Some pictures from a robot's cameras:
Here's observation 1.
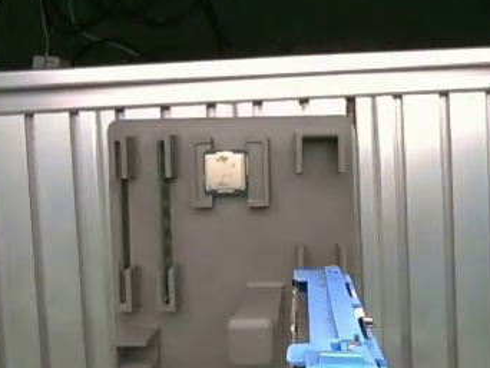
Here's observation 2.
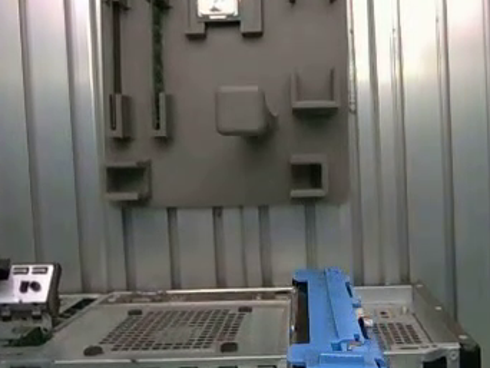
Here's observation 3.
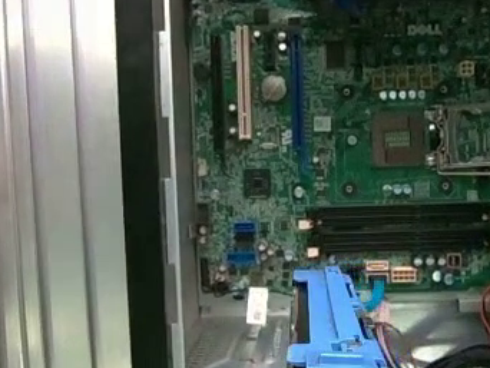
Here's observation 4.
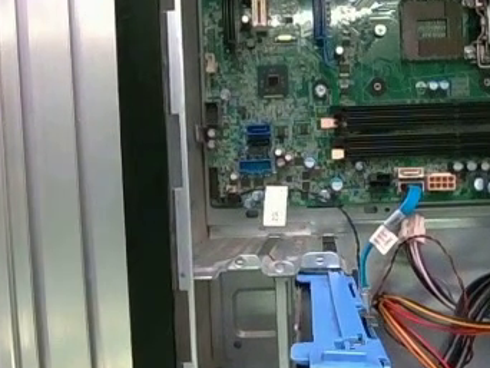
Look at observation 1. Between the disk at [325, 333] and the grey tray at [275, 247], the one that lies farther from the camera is the grey tray.
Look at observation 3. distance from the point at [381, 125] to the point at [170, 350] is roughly 23.3 centimeters
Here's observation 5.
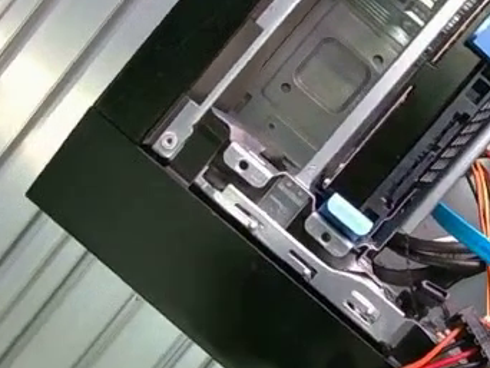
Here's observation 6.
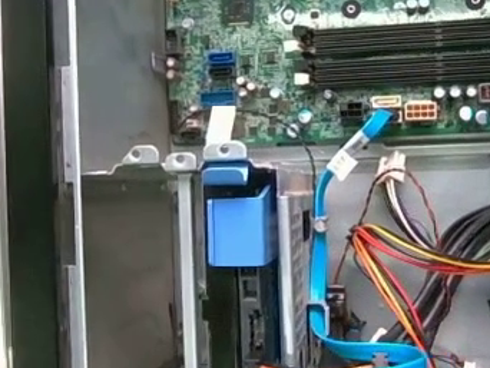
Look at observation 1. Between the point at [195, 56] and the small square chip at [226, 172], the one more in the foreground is the small square chip at [226, 172].
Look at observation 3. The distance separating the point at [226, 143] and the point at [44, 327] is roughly 22.2 centimeters.
